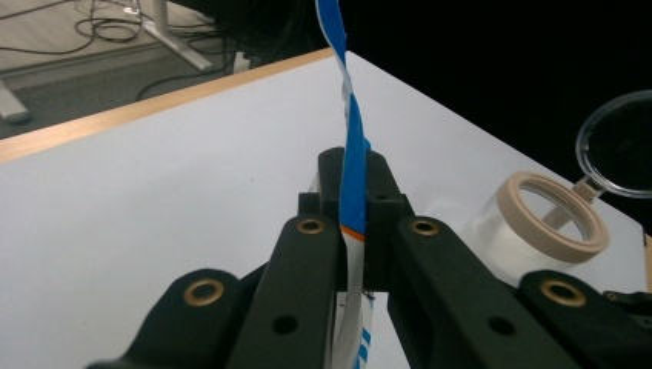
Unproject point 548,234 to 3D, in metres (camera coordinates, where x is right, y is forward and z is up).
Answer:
(0.154, 0.230, -0.035)

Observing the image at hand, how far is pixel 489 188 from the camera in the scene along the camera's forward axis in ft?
1.356

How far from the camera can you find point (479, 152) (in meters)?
0.466

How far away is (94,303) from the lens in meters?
0.210

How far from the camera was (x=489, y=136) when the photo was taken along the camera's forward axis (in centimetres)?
50.6

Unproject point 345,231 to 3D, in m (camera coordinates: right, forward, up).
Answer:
(0.005, 0.085, -0.012)

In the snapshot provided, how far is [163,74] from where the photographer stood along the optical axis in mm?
1546

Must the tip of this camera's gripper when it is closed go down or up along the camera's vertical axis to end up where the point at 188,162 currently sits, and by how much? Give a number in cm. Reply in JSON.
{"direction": "up", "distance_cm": 2.3}

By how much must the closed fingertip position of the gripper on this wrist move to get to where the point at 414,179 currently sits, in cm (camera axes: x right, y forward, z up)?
(9.2, 27.4, 0.8)

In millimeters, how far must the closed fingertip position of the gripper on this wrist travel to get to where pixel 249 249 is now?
177

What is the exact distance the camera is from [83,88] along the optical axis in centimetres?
133.4

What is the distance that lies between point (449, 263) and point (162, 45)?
6.562ft

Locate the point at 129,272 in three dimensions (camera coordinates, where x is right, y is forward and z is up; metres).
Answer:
(-0.135, 0.228, -0.061)

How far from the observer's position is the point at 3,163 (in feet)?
0.860

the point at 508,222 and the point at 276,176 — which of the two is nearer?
the point at 508,222

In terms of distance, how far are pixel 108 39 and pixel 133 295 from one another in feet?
6.115

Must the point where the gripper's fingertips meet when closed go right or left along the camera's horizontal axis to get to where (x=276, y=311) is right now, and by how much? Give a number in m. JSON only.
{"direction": "left", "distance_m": 0.018}

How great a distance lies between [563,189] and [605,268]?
0.167 metres

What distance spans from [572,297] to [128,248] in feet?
0.858

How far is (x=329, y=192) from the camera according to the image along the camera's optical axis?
0.092 meters

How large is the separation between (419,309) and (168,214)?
0.249m

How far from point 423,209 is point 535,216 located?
0.417ft

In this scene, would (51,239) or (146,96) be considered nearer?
(51,239)

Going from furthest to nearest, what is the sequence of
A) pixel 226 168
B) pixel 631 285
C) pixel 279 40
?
1. pixel 279 40
2. pixel 631 285
3. pixel 226 168

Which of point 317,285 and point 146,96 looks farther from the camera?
point 146,96

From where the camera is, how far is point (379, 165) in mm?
110

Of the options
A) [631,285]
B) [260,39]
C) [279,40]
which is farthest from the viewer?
[260,39]
